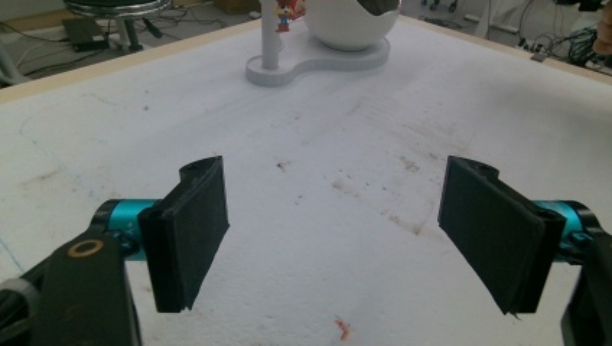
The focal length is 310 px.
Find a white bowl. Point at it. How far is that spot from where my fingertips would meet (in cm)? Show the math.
Where the fingertips would meet: at (332, 193), depth ~ 11.4 cm
White bowl: at (347, 28), depth ~ 39.3 cm
Ahead = object depth - fingertip depth = 39.3 - 11.4 = 27.9 cm
Right of the fingertips ~ 4.2 cm
Down from the fingertips ~ -19.0 cm
Distance = sqrt(ahead**2 + right**2 + down**2) = sqrt(27.9**2 + 4.2**2 + (-19.0)**2) = 34.0 cm
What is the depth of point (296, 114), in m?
0.328
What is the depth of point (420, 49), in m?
0.513
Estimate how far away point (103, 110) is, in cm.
30.1
